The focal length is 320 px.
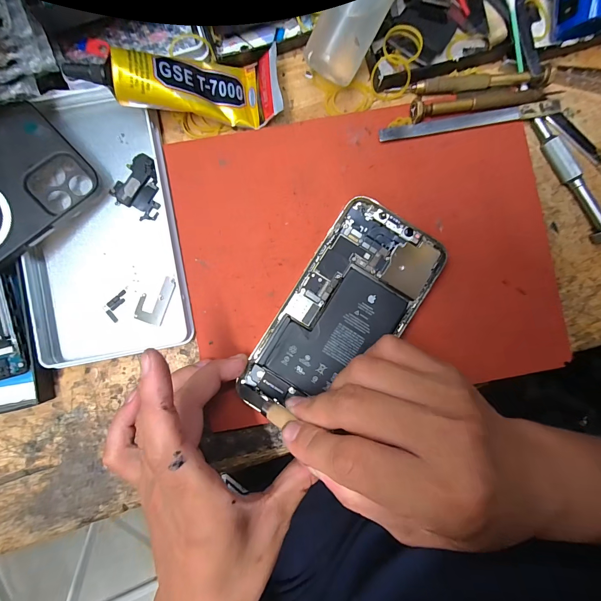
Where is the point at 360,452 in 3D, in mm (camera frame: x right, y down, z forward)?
(27, 68, 143)

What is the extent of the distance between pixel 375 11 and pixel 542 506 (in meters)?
0.294

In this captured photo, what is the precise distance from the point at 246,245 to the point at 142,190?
83mm

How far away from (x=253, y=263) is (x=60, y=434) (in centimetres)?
18.0

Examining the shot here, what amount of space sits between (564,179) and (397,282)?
0.138m

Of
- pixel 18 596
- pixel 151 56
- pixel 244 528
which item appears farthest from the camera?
pixel 18 596

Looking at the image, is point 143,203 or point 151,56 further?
point 143,203

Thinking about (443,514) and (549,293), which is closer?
(443,514)

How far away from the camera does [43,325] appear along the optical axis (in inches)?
8.57

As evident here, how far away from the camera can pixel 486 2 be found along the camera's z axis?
215mm

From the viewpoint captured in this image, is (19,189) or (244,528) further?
(19,189)

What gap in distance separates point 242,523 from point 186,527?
0.097 ft

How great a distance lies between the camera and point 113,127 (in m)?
0.228

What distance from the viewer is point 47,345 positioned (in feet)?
0.712

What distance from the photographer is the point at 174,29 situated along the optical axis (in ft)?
0.706

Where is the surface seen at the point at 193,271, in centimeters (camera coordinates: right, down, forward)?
(-7.5, -2.1, 22.2)

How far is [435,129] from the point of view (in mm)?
224

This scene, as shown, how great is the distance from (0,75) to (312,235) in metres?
0.206

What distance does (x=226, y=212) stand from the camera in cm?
22.4

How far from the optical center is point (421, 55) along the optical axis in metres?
0.225

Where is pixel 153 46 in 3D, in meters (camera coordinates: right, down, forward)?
(-0.099, -0.170, 0.213)

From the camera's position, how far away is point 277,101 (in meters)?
0.212

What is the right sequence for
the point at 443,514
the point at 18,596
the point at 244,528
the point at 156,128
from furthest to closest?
the point at 18,596, the point at 156,128, the point at 244,528, the point at 443,514
